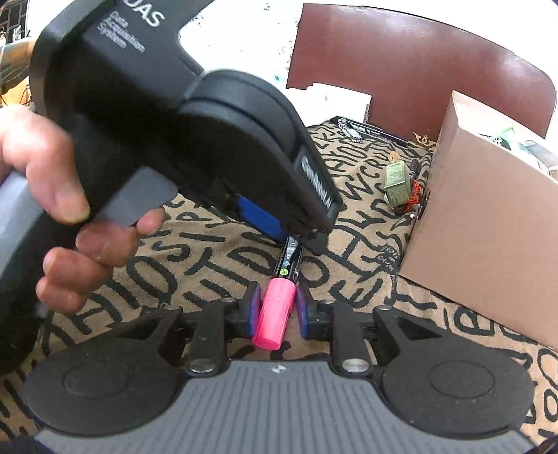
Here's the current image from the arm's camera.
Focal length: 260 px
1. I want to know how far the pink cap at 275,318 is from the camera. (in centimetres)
That's 11.6 centimetres.
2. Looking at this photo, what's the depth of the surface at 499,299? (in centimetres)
Approximately 12.8 centimetres.
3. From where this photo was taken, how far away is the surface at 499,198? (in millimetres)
Around 101 millimetres.
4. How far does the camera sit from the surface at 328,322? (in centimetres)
The surface at 328,322 sits about 9.2 centimetres away.
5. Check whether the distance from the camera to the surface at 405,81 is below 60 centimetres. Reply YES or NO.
YES
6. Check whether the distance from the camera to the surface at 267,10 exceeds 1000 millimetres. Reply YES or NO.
NO
